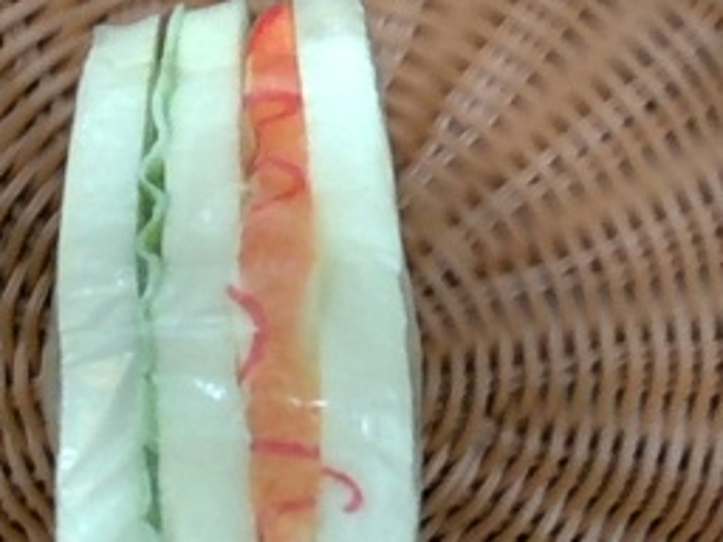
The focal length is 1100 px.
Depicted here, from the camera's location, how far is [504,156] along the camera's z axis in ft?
0.688

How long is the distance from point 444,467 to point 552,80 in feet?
0.265

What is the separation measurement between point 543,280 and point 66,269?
0.099 meters

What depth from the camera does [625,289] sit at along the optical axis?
8.53 inches

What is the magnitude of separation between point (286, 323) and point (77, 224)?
34 millimetres

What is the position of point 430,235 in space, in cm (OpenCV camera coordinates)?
(1.3, -0.7, 21.4)

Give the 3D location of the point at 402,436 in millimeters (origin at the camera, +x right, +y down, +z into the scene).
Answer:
(5, 22, 146)

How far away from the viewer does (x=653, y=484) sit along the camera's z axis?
0.225 m

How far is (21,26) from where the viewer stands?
0.670 feet

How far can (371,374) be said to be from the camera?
148 millimetres

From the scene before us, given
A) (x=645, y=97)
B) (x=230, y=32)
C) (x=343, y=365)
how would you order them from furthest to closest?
(x=645, y=97), (x=230, y=32), (x=343, y=365)

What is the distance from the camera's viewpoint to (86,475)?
0.145m

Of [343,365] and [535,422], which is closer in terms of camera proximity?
[343,365]

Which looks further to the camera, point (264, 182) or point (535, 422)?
point (535, 422)

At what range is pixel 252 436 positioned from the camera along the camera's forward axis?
14.3 centimetres

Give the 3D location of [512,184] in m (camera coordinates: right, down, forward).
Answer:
(0.029, -0.016, 0.211)

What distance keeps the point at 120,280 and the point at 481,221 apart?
8.4cm

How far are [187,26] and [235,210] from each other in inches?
1.36

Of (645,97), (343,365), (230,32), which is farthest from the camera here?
(645,97)

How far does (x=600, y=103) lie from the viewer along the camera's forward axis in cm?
20.7

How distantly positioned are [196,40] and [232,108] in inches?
0.59

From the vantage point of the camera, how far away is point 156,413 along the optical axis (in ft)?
0.475
